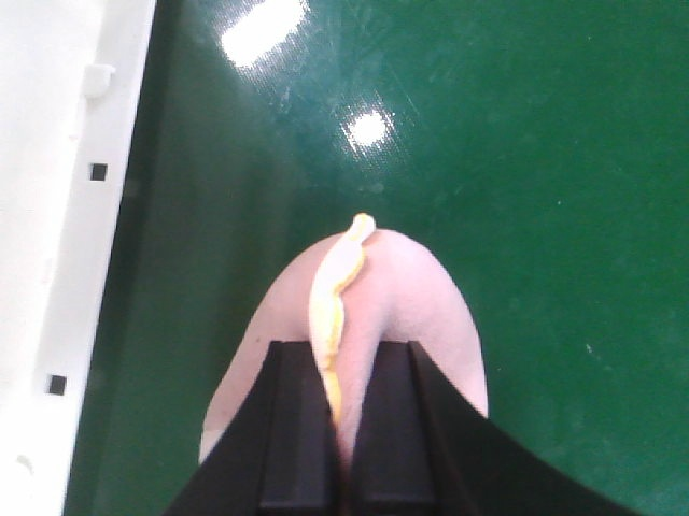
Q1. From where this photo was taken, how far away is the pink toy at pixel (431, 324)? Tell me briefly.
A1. It's 12.9 cm away.

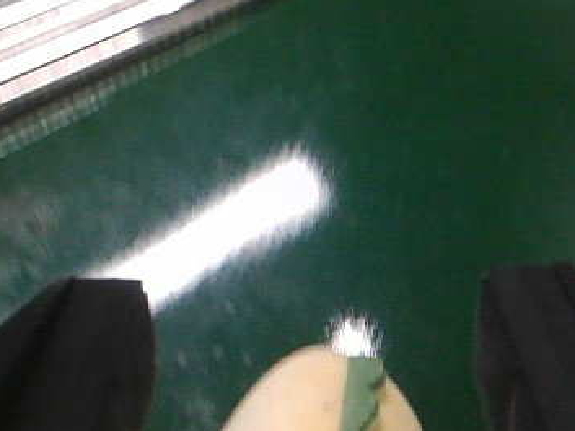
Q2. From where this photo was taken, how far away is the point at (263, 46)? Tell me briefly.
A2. It's 42.6 cm away.

